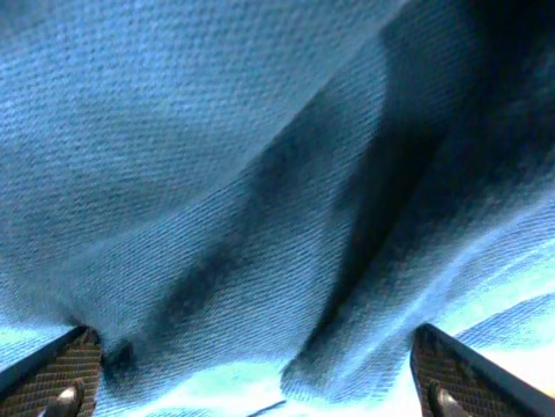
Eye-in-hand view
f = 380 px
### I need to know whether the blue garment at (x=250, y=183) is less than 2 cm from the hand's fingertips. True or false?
False.

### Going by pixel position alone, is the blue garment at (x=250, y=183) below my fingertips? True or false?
False.

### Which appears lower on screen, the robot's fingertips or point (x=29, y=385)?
Point (x=29, y=385).

